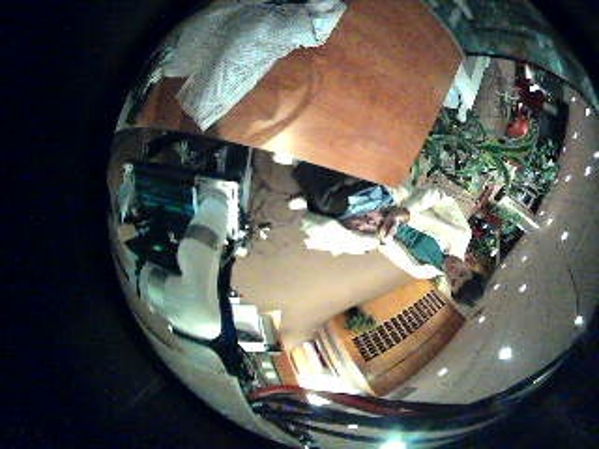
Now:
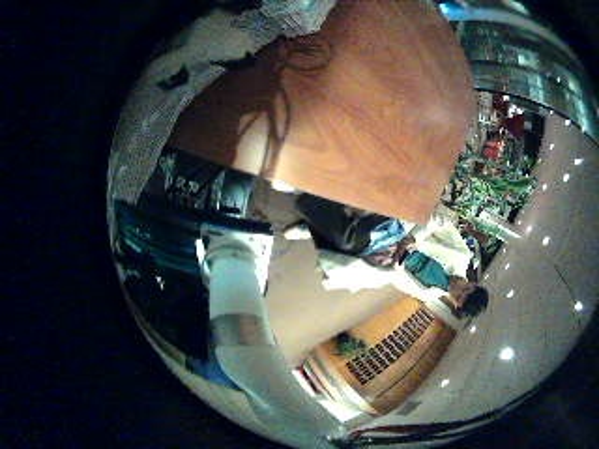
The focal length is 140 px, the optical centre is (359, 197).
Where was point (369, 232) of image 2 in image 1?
[348, 196]
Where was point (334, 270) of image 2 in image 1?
[312, 229]
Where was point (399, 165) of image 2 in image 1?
[330, 117]
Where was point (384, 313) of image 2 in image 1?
[396, 291]
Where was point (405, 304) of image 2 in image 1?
[416, 284]
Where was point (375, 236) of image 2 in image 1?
[353, 200]
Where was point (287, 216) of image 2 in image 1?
[292, 187]
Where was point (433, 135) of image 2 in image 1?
[377, 86]
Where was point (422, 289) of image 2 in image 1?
[415, 264]
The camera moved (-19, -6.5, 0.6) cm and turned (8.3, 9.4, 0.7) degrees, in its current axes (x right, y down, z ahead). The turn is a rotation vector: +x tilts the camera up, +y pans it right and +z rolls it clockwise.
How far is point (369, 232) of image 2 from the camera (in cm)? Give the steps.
Same point in image 1: (348, 196)
Lens distortion: small
Without the rotation = (348, 196) rotated by (-8.3, -9.4, -0.7) degrees = (324, 217)
Shift in x = 324 - 369 = -45 px
Pixels from centre = 324 - 359 = -35 px
Depth = (focal length · move right - pixels from centre · move ahead) / shift = (140 · (-19) - (-35) · 0.6) / (-45) = (-2660 - (-21)) / (-45) = -2639 / (-45) = 58.6 cm
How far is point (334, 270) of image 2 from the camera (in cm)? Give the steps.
Same point in image 1: (312, 229)
Lens distortion: small
Without the rotation = (312, 229) rotated by (-8.3, -9.4, -0.7) degrees = (282, 255)
Shift in x = 282 - 334 = -52 px
Pixels from centre = 282 - 359 = -77 px
Depth = (focal length · move right - pixels from centre · move ahead) / shift = (140 · (-19) - (-77) · 0.6) / (-52) = (-2660 - (-46.2)) / (-52) = -2613.8 / (-52) = 50.3 cm
